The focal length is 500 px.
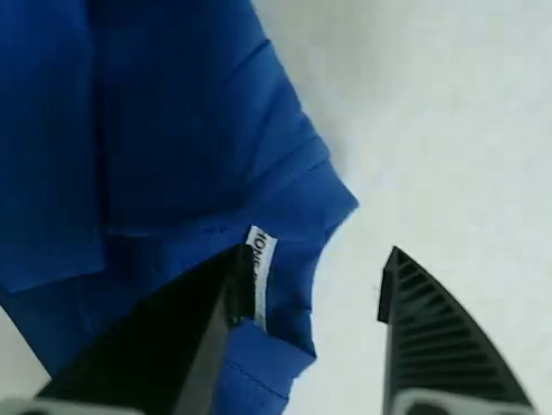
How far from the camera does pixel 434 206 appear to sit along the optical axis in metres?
0.178

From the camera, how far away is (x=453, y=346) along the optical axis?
94 mm

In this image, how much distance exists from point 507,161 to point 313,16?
0.085m

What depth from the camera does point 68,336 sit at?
0.571 ft

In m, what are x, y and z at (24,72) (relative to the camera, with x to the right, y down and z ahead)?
(-0.075, -0.040, 0.150)

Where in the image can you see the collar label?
(262, 258)

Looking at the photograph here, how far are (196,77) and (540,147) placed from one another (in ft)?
0.397

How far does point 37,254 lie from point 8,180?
0.025 meters

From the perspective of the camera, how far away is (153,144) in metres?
0.159

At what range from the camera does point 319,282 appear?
0.182 metres

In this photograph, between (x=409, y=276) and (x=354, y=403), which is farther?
(x=354, y=403)

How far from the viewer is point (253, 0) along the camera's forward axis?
160mm

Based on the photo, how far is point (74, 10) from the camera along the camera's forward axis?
5.78 inches

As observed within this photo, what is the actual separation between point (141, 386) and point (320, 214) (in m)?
0.092

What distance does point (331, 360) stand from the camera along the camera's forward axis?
0.188m

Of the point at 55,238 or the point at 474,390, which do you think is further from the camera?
the point at 55,238

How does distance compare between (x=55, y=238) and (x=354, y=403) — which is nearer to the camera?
(x=55, y=238)

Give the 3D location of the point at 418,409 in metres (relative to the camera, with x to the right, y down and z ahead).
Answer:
(0.021, 0.030, 0.077)
